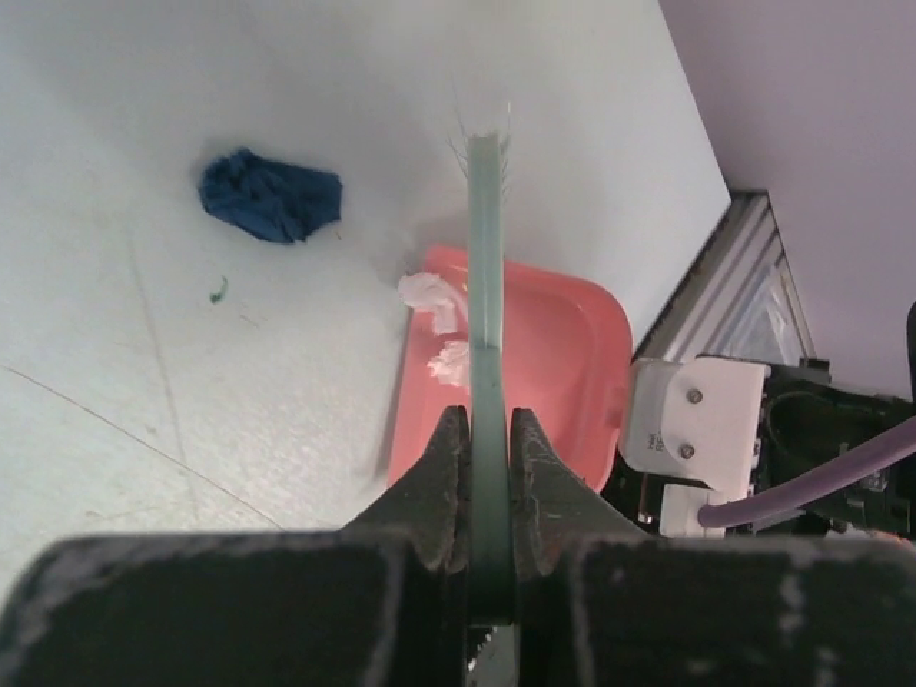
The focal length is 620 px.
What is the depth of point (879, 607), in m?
0.03
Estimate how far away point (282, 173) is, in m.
0.27
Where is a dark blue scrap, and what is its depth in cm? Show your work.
Pixel: (276, 199)
Opposite edges: (202, 180), (339, 218)
Span in pixels = sqrt((339 - 202)**2 + (218 - 180)**2) = 142 px
True span ~ 6.1 cm
Distance = focal length * true span / span in pixels = 620 * 6.1 / 142 = 26.6 cm
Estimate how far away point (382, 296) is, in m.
0.33
